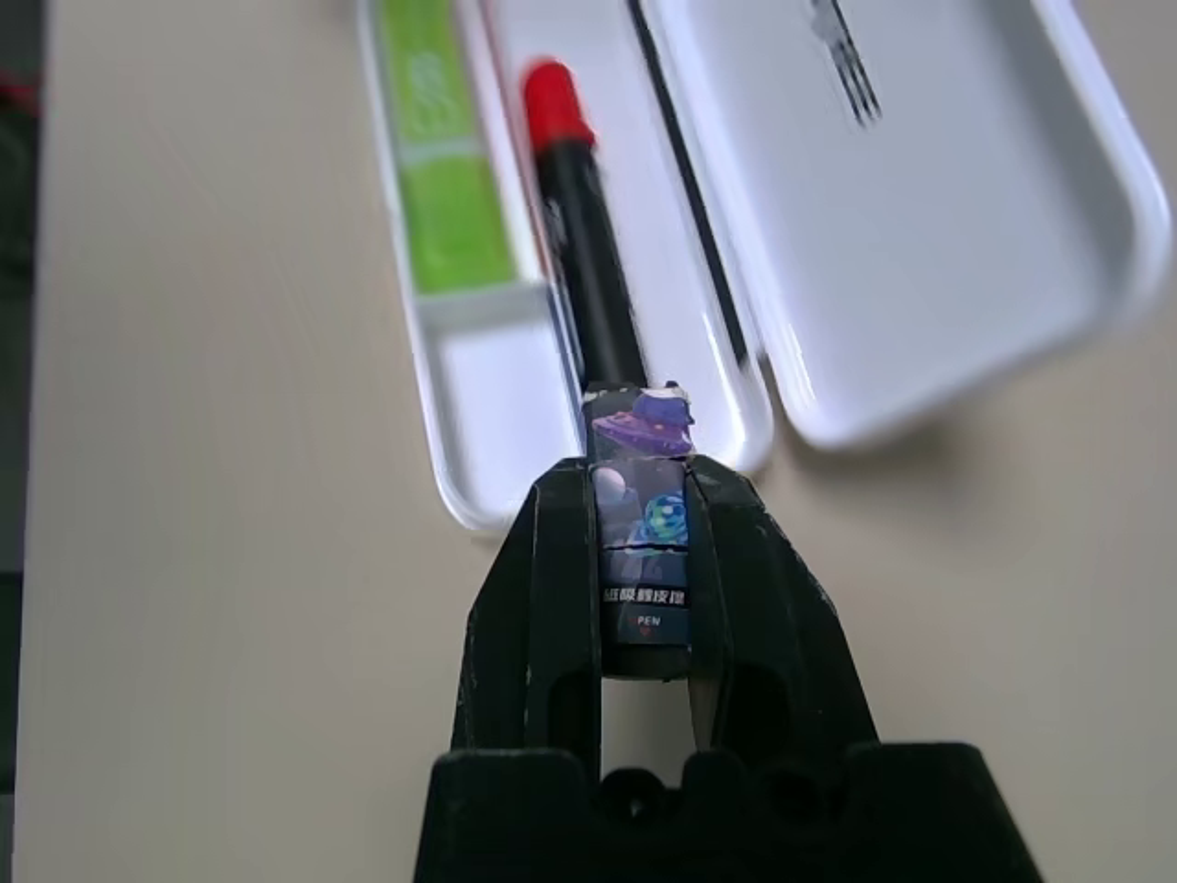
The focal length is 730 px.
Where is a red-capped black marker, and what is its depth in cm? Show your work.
Pixel: (561, 137)
Endpoints: (548, 232), (609, 219)
Size in the image = sqrt((609 - 548)**2 + (232 - 219)**2) = 62 px
Actual size ~ 1.7 cm
Distance = focal length * actual size / size in the image = 730 * 1.7 / 62 = 20.0 cm
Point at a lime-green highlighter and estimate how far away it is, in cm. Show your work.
Pixel: (460, 249)
Endpoints: (395, 151), (482, 134)
Size in the image = sqrt((482 - 395)**2 + (151 - 134)**2) = 89 px
Actual size ~ 2.5 cm
Distance = focal length * actual size / size in the image = 730 * 2.5 / 89 = 20.5 cm
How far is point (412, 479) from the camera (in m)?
0.188
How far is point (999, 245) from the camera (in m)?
0.136
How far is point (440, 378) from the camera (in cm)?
19.3
